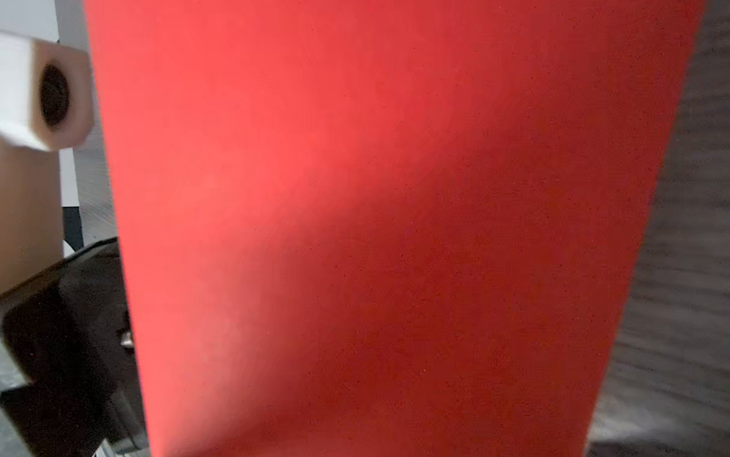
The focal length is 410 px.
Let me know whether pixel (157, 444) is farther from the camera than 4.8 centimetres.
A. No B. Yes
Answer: B
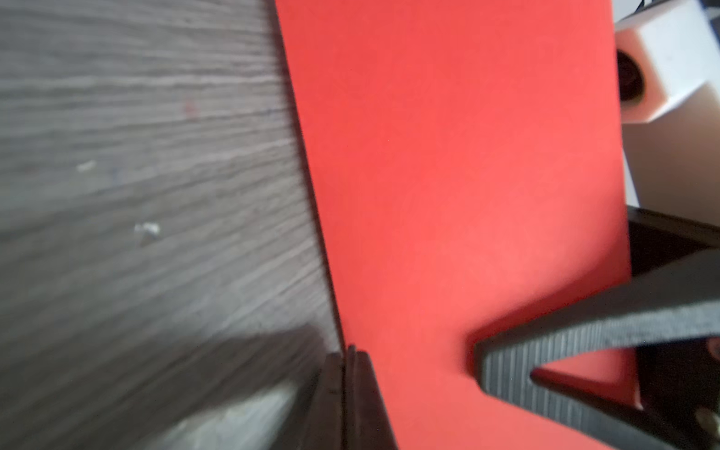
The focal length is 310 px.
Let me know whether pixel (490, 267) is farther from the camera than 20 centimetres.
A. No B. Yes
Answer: A
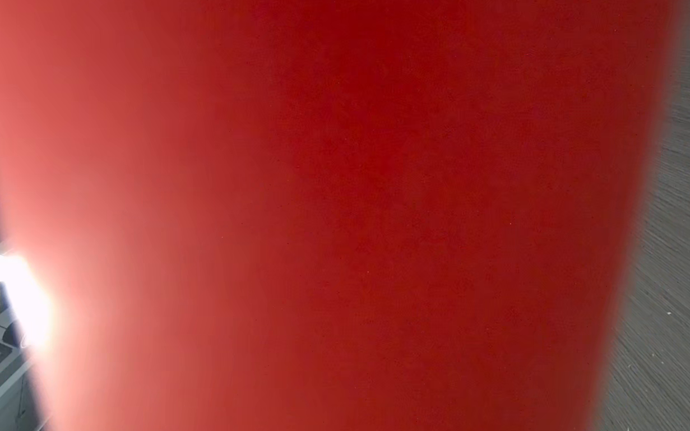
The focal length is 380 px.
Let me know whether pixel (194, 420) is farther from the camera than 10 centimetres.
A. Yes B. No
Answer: B
